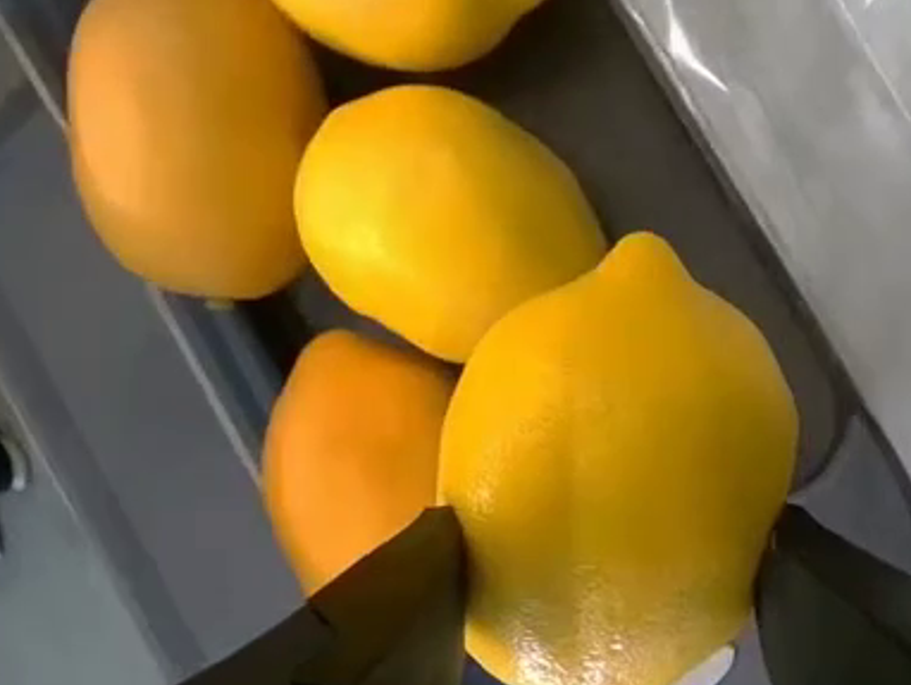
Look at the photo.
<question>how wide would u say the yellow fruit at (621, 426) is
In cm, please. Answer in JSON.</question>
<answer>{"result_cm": 5}</answer>
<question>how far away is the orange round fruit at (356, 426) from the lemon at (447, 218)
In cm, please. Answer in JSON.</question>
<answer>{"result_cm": 4}</answer>
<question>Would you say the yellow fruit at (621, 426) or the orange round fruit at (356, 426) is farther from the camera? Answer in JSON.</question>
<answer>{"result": "orange round fruit"}</answer>
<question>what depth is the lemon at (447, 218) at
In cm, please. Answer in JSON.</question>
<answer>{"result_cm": 14}</answer>
